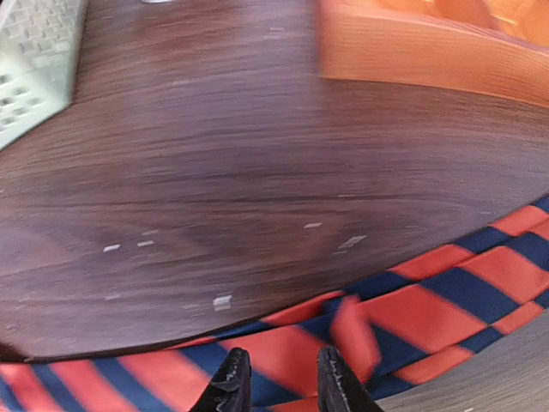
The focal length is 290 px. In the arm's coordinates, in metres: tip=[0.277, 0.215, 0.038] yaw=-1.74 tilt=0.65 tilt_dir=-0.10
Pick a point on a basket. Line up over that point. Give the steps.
Basket: pixel (43, 93)
Going straight down, the gripper lands at: (285, 345)
Offset right in the image ≈ -0.149 m
Offset up in the image ≈ 0.134 m
Image right, in the arm's axes = (cos(yaw), sin(yaw)) = (cos(-1.74), sin(-1.74)) = (-0.168, -0.986)
Image up, in the arm's axes = (-sin(yaw), cos(yaw)) = (0.986, -0.168)
Move = offset right * image right + offset up * image up = -0.149 * (-0.168, -0.986) + 0.134 * (0.986, -0.168) = (0.157, 0.124) m
New position = tip + move = (0.277, 0.215) + (0.157, 0.124) = (0.434, 0.339) m
Length of the move = sqrt(0.157^2 + 0.124^2) = 0.200 m
Lined up already (within 0.02 m)? 0.200 >= 0.02, so no
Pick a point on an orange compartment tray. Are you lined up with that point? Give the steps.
Orange compartment tray: pixel (479, 46)
Going straight down, the gripper lands at: (285, 345)
Offset right in the image ≈ 0.101 m
Offset up in the image ≈ 0.130 m
Image right, in the arm's axes = (cos(yaw), sin(yaw)) = (cos(-1.74), sin(-1.74)) = (-0.168, -0.986)
Image up, in the arm's axes = (-sin(yaw), cos(yaw)) = (0.986, -0.168)
Move = offset right * image right + offset up * image up = 0.101 * (-0.168, -0.986) + 0.130 * (0.986, -0.168) = (0.111, -0.121) m
New position = tip + move = (0.277, 0.215) + (0.111, -0.121) = (0.388, 0.094) m
Length of the move = sqrt(0.111^2 + (-0.121)^2) = 0.164 m
Lined up (within 0.02 m)? 0.164 >= 0.02, so no
